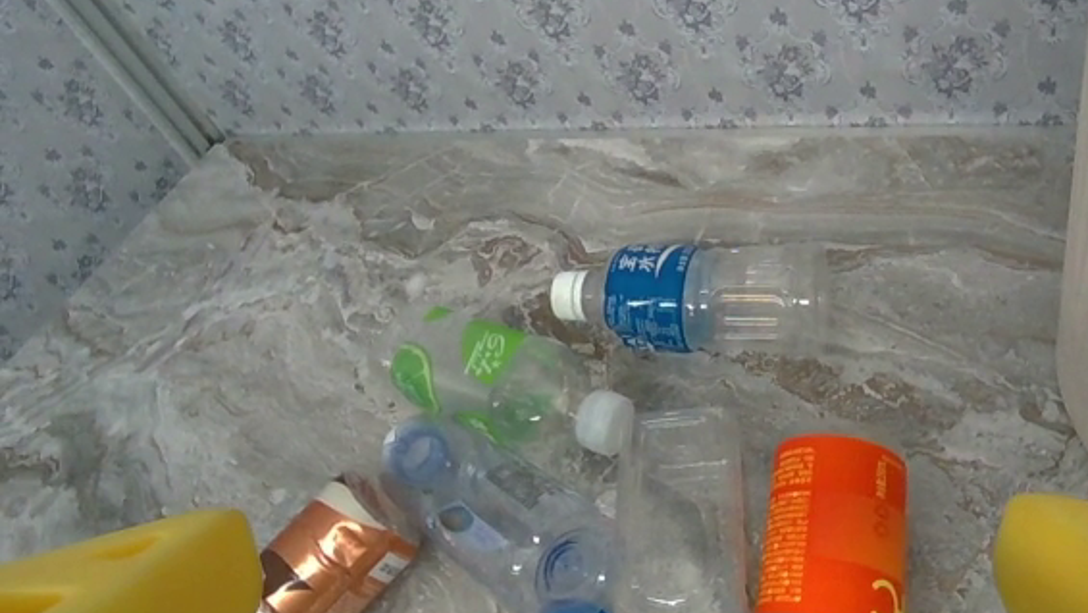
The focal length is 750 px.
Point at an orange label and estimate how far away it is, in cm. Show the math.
Position in the image: (836, 517)
Opposite edges: (767, 527), (905, 544)
Span in pixels = sqrt((905 - 767)^2 + (544 - 527)^2) = 139 px
Actual span ≈ 5.5 cm
Depth = focal length * actual span / span in pixels = 750 * 5.5 / 139 = 29.7 cm
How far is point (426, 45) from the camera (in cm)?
65.0
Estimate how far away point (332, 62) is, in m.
0.705
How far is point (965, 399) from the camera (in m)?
0.383
